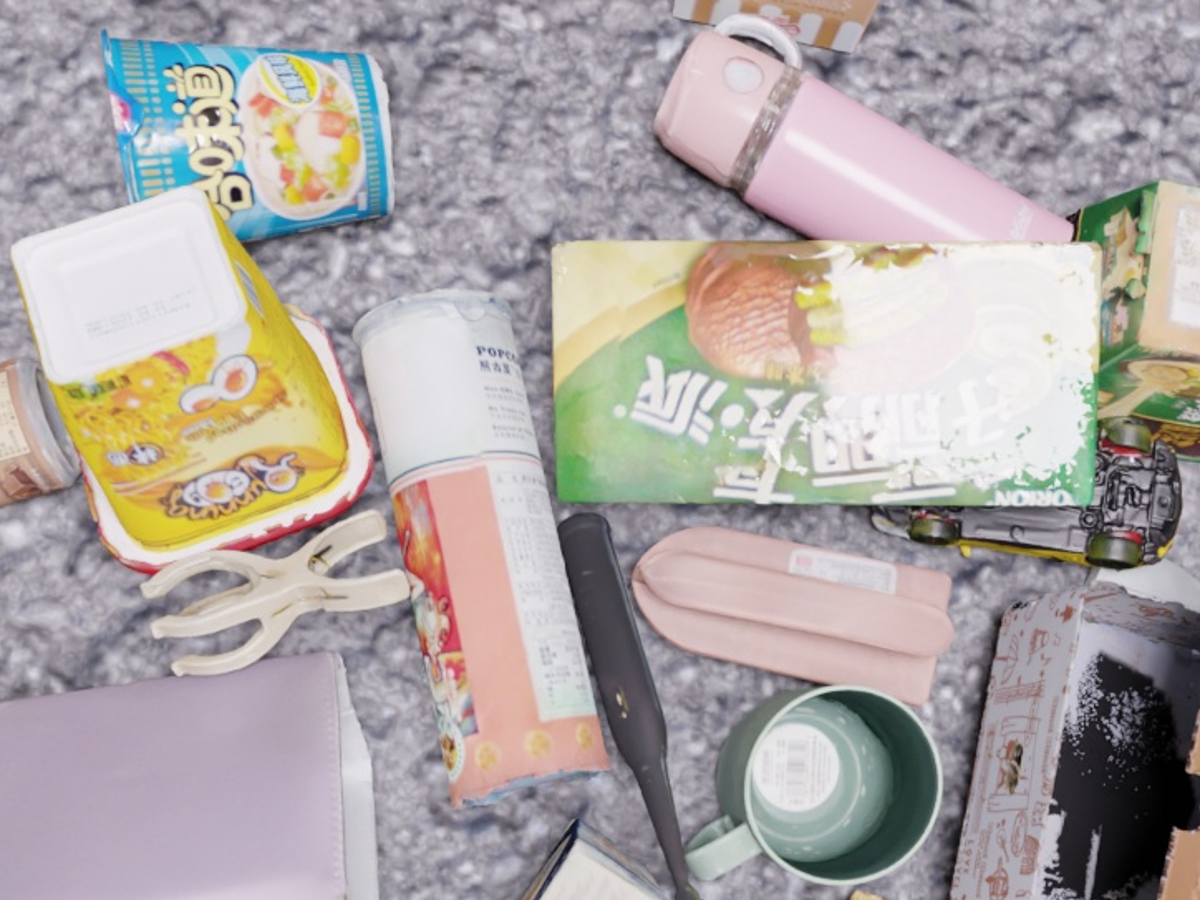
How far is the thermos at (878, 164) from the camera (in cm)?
72.4
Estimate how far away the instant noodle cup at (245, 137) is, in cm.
66.3
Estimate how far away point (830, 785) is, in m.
0.628
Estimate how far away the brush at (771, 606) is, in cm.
69.4
